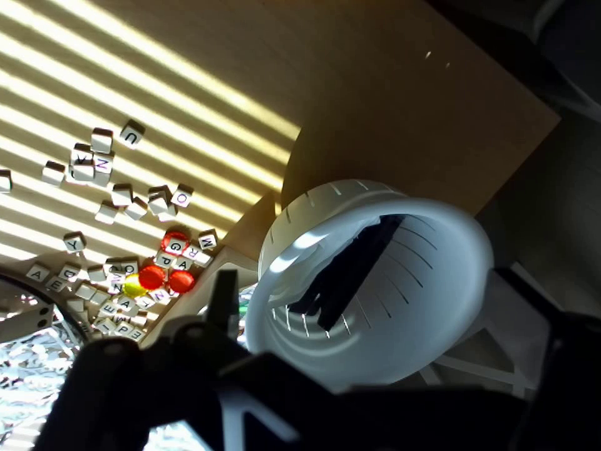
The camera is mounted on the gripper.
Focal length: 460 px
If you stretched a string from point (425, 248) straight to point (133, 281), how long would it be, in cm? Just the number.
35.3

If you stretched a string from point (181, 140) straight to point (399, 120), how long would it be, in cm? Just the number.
25.1

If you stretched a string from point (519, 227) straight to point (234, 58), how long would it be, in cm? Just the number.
152.7

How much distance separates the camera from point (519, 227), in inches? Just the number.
67.1

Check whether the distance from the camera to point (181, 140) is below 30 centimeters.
No

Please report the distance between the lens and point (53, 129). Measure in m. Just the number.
0.437

